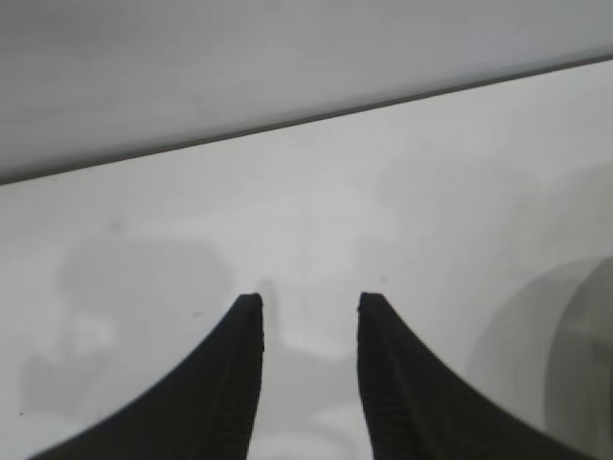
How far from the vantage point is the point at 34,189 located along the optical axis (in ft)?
0.85

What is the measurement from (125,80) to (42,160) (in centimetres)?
7.5

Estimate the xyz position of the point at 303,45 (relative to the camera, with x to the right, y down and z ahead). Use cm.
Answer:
(-0.5, -8.7, 25.1)

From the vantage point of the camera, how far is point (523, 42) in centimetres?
31.6

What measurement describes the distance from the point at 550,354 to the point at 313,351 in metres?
0.14

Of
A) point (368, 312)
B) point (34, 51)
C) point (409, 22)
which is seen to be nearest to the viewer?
point (368, 312)

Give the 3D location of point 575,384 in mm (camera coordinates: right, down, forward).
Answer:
(151, 96, 287)

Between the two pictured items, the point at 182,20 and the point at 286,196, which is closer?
the point at 182,20

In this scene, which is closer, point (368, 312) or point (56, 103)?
point (368, 312)

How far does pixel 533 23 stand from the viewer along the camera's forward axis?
29.8 centimetres

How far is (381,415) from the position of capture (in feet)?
0.32

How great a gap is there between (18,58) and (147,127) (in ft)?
0.27

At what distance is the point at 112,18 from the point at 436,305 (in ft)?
0.71

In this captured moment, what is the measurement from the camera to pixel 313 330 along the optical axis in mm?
269

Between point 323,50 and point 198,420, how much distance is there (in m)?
0.22

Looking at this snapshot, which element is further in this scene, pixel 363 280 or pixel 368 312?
pixel 363 280

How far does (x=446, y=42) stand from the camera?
29.0cm

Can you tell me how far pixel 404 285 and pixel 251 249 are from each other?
3.54 inches

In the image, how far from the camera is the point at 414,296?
284 mm

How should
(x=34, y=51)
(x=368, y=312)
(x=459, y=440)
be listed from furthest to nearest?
(x=34, y=51), (x=368, y=312), (x=459, y=440)

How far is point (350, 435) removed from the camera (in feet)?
0.85

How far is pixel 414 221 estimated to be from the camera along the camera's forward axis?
295mm

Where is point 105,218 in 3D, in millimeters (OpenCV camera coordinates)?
(-109, 0, 263)
